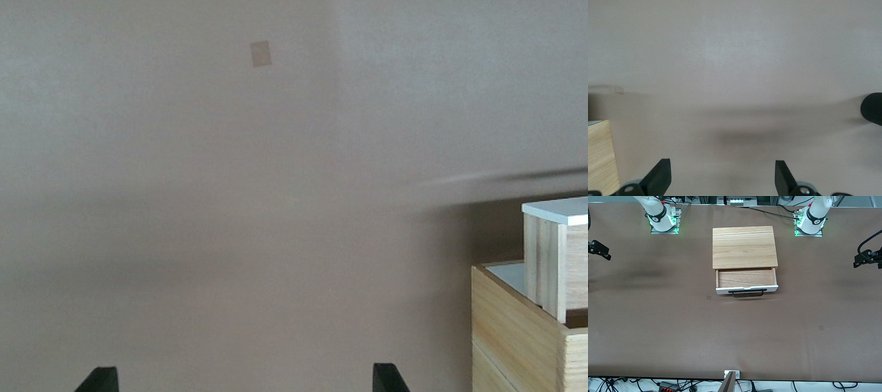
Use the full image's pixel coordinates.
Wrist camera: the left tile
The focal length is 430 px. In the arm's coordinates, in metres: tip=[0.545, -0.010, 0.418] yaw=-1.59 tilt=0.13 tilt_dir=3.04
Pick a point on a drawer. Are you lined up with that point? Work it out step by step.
Drawer: pixel (584, 261)
Spot straight below the gripper: (271, 186)
Gap right in the image ≈ 0.333 m
Gap up in the image ≈ -0.064 m
Image right, in the arm's axes = (cos(yaw), sin(yaw)) = (cos(-1.59), sin(-1.59)) = (-0.019, -1.000)
Image up, in the arm's axes = (-sin(yaw), cos(yaw)) = (1.000, -0.019)
Move = gap right * image right + gap up * image up = 0.333 * (-0.019, -1.000) + (-0.064) * (1.000, -0.019) = (-0.070, -0.332) m
Target = tip + move = (0.545, -0.010) + (-0.070, -0.332) = (0.475, -0.342) m
Length of the move = sqrt((-0.070)^2 + (-0.332)^2) = 0.339 m
Lined up (within 0.02 m)? 0.339 >= 0.02, so no
